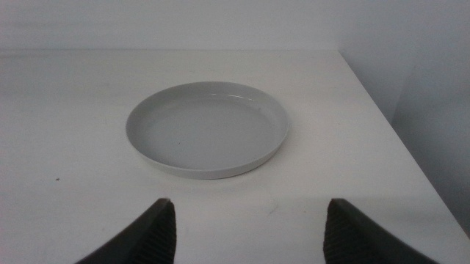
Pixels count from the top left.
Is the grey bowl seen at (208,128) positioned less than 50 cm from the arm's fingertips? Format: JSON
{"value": true}
